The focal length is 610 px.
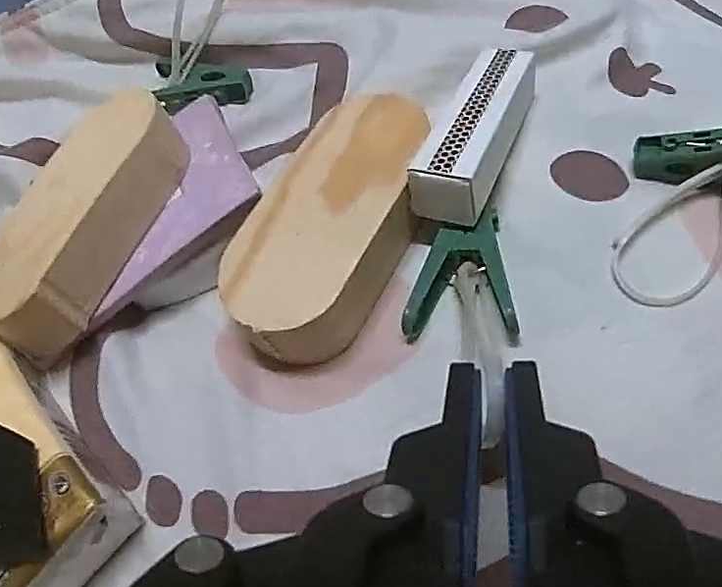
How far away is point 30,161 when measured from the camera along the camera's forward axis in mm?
219

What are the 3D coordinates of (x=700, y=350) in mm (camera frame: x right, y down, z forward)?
(92, 18, 146)

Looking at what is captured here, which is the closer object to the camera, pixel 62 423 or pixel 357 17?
pixel 62 423

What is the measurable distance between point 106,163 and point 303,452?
0.102 m

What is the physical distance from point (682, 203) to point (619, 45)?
0.245 ft

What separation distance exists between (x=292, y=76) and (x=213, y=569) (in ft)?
0.636

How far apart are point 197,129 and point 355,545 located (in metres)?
0.166

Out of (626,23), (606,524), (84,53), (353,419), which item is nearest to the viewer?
(606,524)

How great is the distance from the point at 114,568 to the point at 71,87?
0.199m

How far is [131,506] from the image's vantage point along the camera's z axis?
0.150 m

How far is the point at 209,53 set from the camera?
0.235 metres

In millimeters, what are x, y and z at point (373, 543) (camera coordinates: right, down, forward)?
(0, 33, 75)

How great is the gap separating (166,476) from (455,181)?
0.115 meters

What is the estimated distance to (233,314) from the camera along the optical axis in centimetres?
15.9

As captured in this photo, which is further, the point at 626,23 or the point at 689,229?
the point at 626,23

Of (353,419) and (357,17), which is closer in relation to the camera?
(353,419)

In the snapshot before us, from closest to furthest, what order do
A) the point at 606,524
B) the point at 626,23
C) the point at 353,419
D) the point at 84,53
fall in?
the point at 606,524
the point at 353,419
the point at 626,23
the point at 84,53

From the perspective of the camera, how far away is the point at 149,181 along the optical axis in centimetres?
17.9

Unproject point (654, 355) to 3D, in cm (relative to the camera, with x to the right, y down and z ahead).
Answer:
(7.9, 1.8, 14.9)

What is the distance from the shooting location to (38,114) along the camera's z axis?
235 millimetres

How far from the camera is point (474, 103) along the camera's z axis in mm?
177

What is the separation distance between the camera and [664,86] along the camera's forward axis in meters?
0.196

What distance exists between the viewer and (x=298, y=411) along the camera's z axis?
0.529 feet
